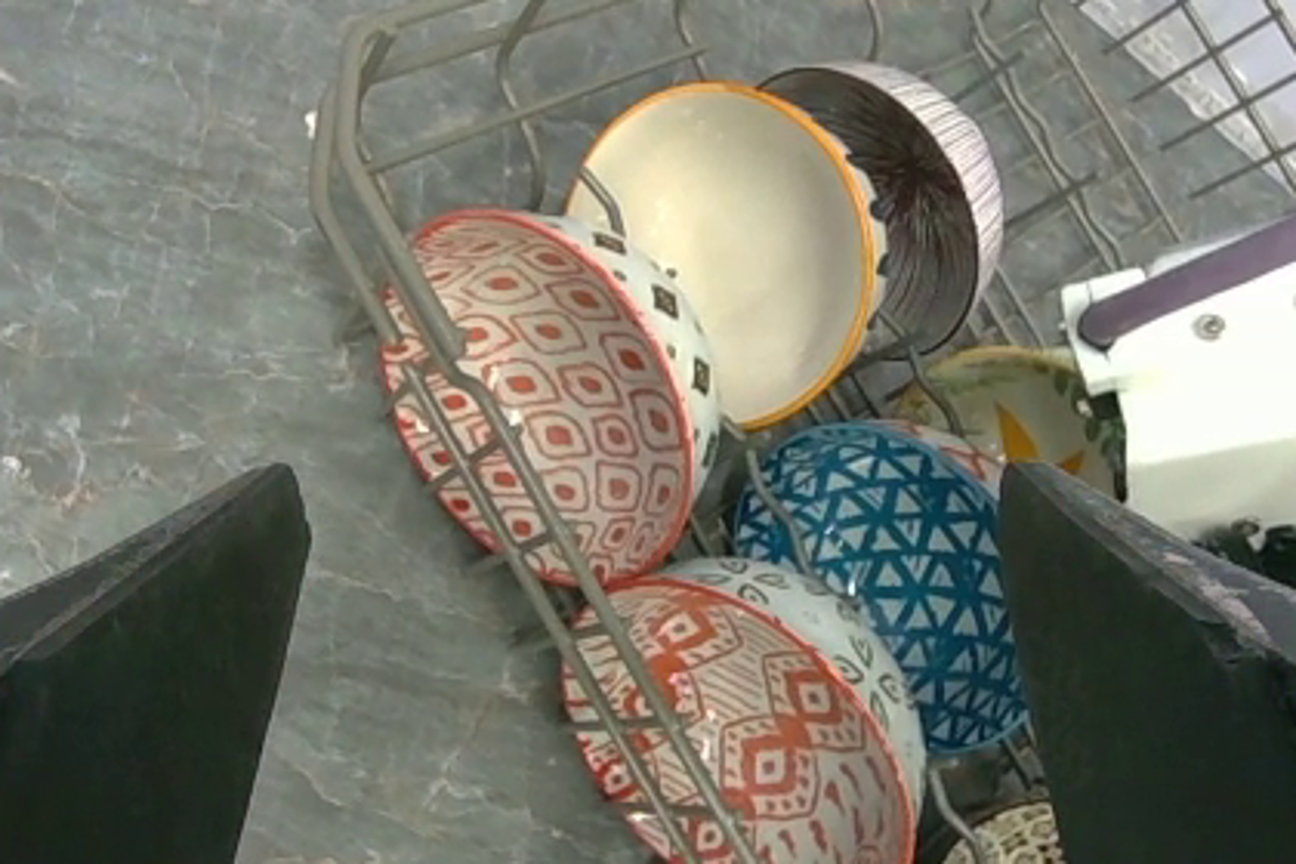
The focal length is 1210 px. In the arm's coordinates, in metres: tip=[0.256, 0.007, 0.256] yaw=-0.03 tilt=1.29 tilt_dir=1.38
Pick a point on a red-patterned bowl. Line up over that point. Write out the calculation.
Red-patterned bowl: pixel (754, 726)
Where the gripper would land: (255, 676)
Offset right in the image ≈ 0.122 m
Offset up in the image ≈ -0.016 m
Image right, in the arm's axes = (cos(yaw), sin(yaw)) = (cos(-0.03), sin(-0.03)) = (1.000, -0.030)
Image up, in the arm's axes = (-sin(yaw), cos(yaw)) = (0.030, 1.000)
Move = offset right × image right + offset up × image up = 0.122 × (1.000, -0.030) + (-0.016) × (0.030, 1.000) = (0.122, -0.020) m
Goal = tip + move = (0.256, 0.007) + (0.122, -0.020) = (0.378, -0.013) m
Length of the move = √(0.122² + (-0.020)²) = 0.124 m
Lined up to begin with (within 0.02 m)? 0.124 ≥ 0.02, so no
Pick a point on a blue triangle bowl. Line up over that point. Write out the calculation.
Blue triangle bowl: pixel (908, 556)
Where the gripper would land: (255, 676)
Offset right in the image ≈ 0.178 m
Offset up in the image ≈ 0.035 m
Image right, in the arm's axes = (cos(yaw), sin(yaw)) = (cos(-0.03), sin(-0.03)) = (1.000, -0.030)
Image up, in the arm's axes = (-sin(yaw), cos(yaw)) = (0.030, 1.000)
Move = offset right × image right + offset up × image up = 0.178 × (1.000, -0.030) + 0.035 × (0.030, 1.000) = (0.179, 0.030) m
Goal = tip + move = (0.256, 0.007) + (0.179, 0.030) = (0.435, 0.037) m
Length of the move = √(0.179² + 0.030²) = 0.181 m
Lined up to begin with (within 0.02 m)? 0.181 ≥ 0.02, so no
